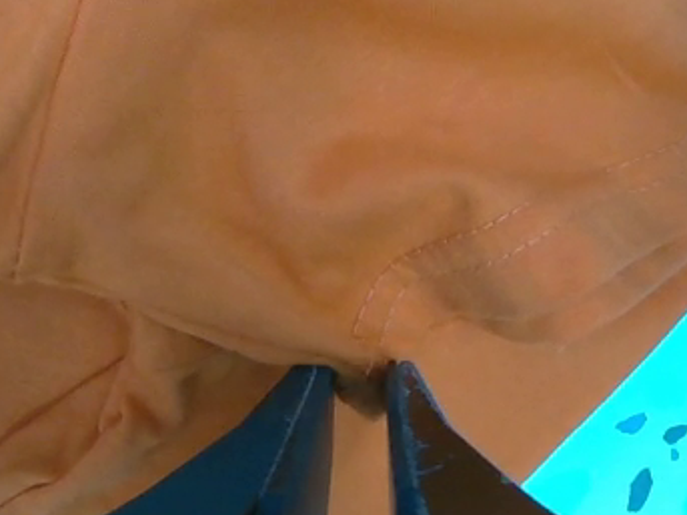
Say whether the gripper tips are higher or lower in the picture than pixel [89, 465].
Higher.
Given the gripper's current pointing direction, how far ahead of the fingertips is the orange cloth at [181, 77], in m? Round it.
0.03 meters.
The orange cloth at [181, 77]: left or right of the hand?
Left.
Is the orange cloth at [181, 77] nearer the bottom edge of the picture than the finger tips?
No.
